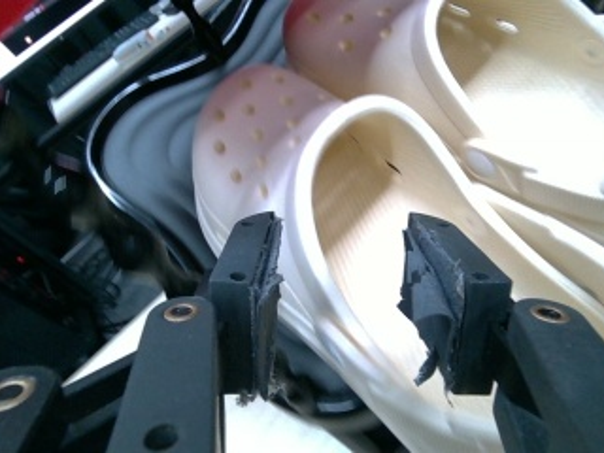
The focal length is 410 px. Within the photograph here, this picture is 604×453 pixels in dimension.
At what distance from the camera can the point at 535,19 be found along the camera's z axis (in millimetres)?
203

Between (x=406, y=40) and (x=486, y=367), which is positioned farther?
(x=406, y=40)

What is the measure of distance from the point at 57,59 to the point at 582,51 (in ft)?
5.477

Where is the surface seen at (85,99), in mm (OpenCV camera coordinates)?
(-613, -362, 1165)

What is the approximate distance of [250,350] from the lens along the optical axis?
77 millimetres

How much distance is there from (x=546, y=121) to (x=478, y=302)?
0.566ft

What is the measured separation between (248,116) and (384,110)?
8.0 cm

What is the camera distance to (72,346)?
4.755 feet

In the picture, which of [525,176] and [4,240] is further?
[4,240]

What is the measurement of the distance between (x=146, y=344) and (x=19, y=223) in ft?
4.855

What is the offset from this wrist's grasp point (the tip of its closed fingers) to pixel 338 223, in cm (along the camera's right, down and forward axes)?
(0.6, -0.9, 7.8)

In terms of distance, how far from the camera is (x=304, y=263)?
0.149 meters

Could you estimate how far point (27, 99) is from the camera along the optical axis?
142.2cm

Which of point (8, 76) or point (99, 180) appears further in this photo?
point (8, 76)

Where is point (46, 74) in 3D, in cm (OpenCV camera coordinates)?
(-88.2, -52.4, 141.5)

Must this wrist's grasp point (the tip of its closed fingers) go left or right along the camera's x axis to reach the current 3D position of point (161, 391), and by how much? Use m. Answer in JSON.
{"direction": "left", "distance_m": 0.030}

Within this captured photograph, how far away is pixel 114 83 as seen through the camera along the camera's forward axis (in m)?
1.114

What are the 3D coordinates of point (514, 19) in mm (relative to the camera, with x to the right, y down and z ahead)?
(111, -108, 212)

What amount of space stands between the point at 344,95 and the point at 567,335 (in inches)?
7.36

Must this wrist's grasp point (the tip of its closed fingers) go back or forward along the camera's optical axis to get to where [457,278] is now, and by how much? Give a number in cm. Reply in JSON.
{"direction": "back", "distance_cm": 3.5}

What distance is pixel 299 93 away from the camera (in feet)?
0.711

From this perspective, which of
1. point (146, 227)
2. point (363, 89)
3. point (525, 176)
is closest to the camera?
point (525, 176)

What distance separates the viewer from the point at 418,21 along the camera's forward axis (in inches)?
6.89

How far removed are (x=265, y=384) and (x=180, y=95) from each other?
29.2 centimetres

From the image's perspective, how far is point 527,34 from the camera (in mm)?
211

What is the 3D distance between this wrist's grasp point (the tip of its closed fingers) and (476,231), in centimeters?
8.0

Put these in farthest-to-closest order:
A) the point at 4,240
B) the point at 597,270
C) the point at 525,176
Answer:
1. the point at 4,240
2. the point at 525,176
3. the point at 597,270
